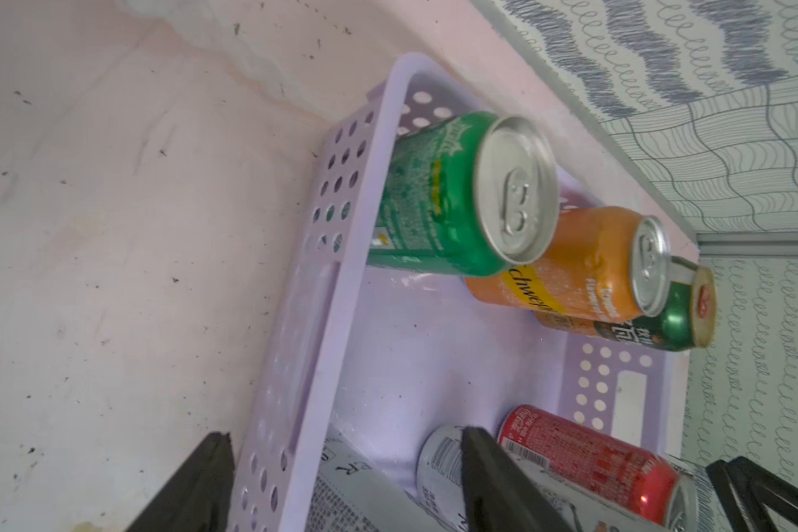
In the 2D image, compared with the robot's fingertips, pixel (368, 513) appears lower.
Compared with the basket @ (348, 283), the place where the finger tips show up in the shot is lower.
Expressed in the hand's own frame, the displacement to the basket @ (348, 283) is 1 millimetre to the right, 9 millimetres up and 59 millimetres forward.
